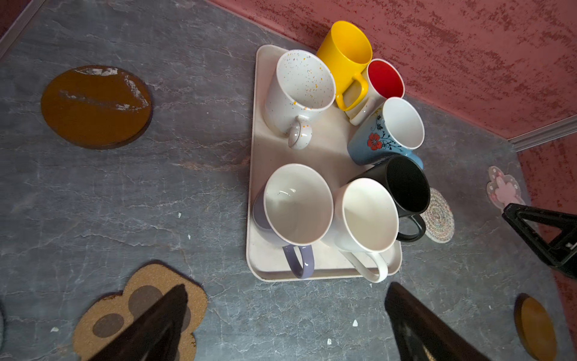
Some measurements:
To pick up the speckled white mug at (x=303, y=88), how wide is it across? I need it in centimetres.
7.4 centimetres
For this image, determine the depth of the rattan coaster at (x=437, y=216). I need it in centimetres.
42.1 centimetres
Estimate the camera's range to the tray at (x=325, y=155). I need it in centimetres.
36.8 centimetres
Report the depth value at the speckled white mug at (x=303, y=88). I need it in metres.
0.337 metres
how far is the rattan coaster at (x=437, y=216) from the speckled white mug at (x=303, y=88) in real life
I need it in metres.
0.366 metres
